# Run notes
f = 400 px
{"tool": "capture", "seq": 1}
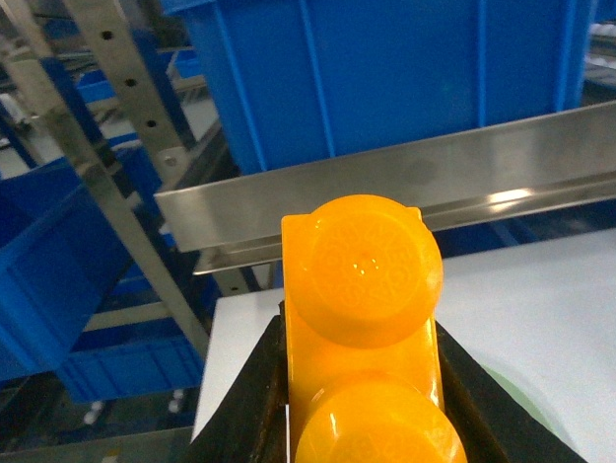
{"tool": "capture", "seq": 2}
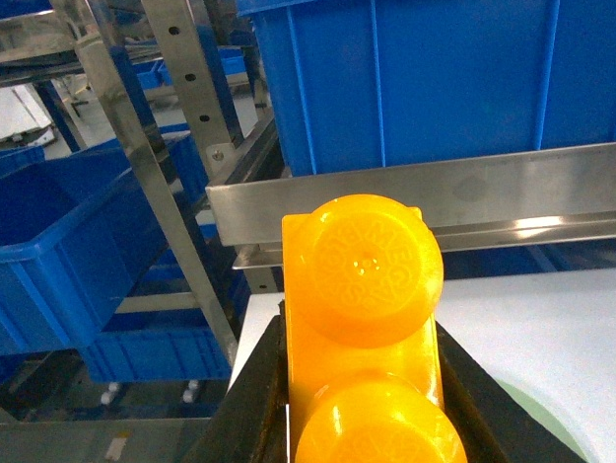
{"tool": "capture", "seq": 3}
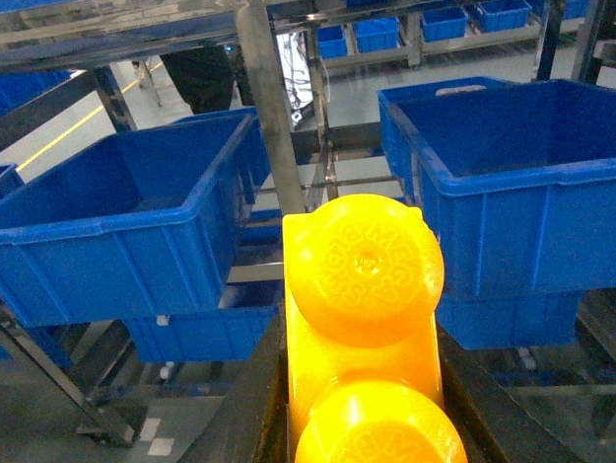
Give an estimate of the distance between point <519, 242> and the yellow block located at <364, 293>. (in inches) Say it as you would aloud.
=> eighteen inches
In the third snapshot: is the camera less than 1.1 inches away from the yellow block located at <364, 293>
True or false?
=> false
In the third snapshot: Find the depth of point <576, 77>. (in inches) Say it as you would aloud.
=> forty-one inches
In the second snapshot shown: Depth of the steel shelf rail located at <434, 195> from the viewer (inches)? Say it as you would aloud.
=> fifteen inches
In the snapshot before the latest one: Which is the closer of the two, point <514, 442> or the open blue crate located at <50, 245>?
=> point <514, 442>
